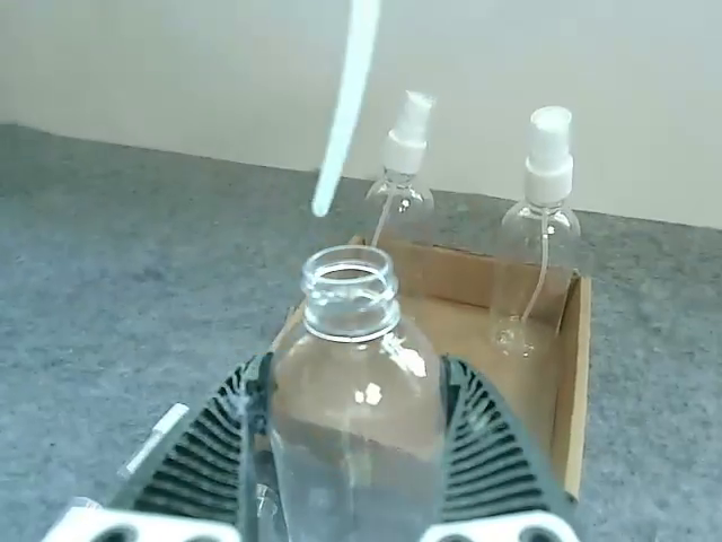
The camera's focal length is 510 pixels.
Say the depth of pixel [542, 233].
approx. 26.0 cm
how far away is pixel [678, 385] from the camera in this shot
approx. 28.8 cm
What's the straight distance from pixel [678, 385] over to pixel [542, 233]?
approx. 12.3 cm
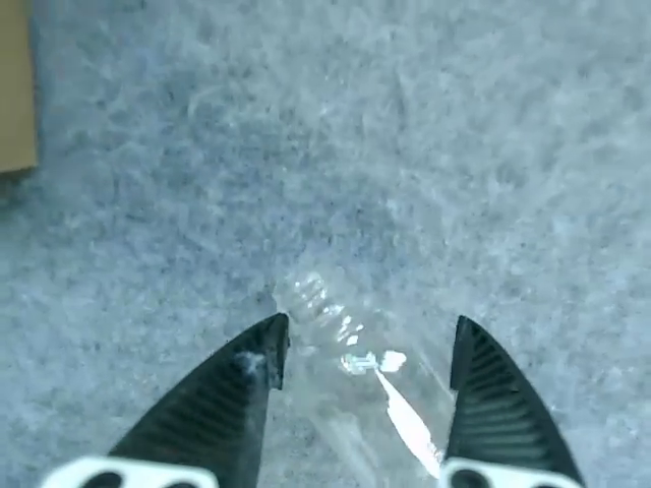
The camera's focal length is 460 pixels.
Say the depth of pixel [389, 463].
approx. 15.8 cm
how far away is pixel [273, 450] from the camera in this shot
approx. 15.5 cm
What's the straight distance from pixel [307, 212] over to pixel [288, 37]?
approx. 4.8 cm
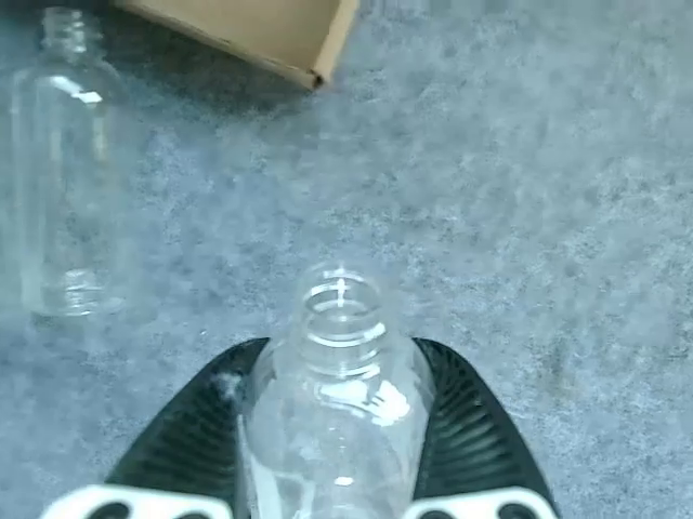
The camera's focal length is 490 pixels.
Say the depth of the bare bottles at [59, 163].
approx. 20.2 cm
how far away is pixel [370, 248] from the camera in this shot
approx. 22.4 cm
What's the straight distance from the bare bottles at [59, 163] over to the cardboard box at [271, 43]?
approx. 10.0 cm
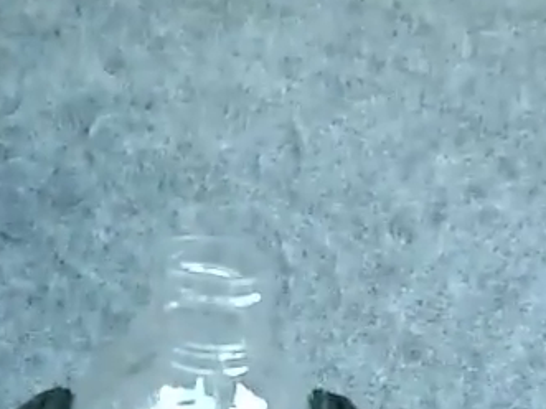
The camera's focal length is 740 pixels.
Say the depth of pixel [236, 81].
approx. 21.4 cm
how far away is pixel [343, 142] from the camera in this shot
approx. 22.0 cm
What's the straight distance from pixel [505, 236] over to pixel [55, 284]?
approx. 13.4 cm
